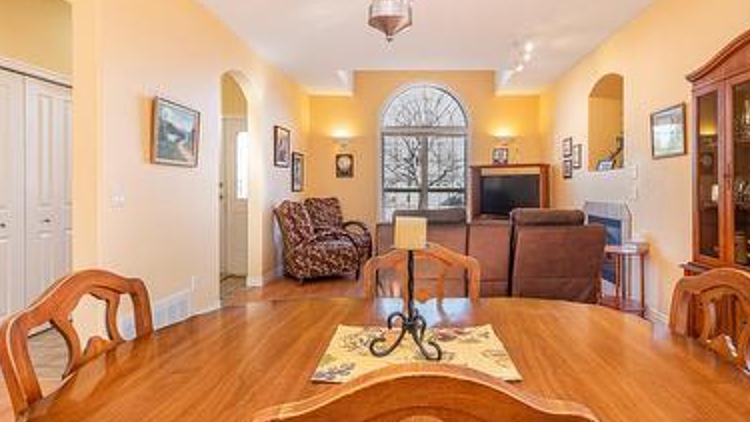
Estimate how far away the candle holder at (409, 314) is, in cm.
129.5
